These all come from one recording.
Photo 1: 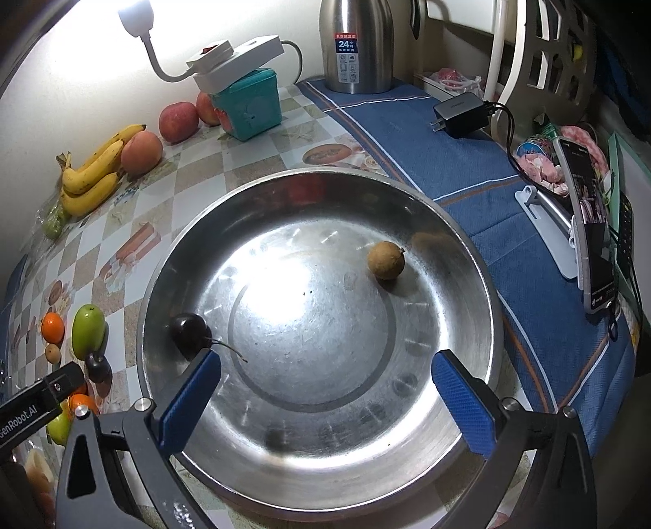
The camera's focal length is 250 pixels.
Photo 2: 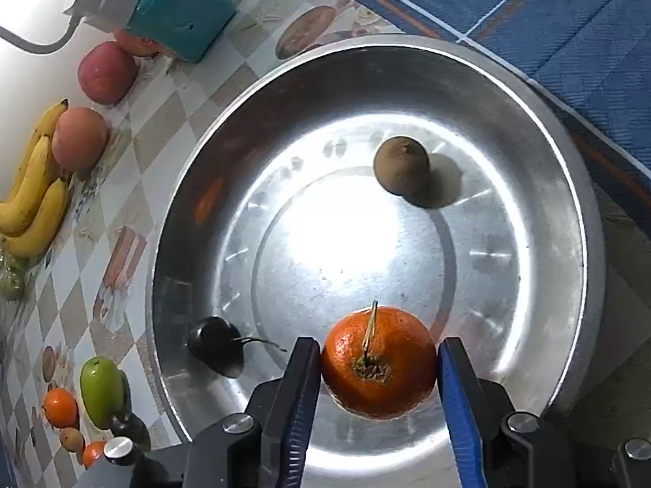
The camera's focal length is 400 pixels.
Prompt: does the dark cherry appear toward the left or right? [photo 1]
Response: left

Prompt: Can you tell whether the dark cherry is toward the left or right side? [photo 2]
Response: left

